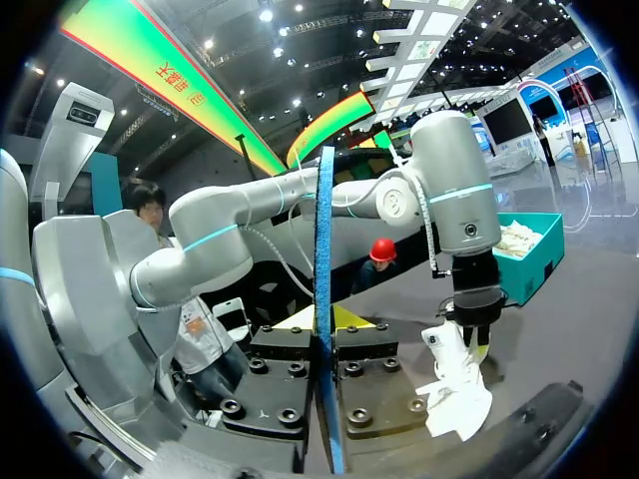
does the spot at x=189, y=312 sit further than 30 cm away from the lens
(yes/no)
Yes
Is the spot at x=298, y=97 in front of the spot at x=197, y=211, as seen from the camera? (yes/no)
No
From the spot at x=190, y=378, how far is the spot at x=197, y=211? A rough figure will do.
Roughly 98 cm
